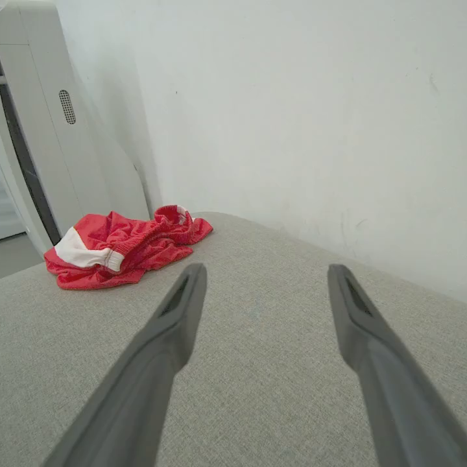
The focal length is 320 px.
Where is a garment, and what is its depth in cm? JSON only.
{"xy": [113, 247], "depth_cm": 37.0}
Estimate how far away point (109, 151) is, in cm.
100.1
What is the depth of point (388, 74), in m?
0.455
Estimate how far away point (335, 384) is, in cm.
24.1
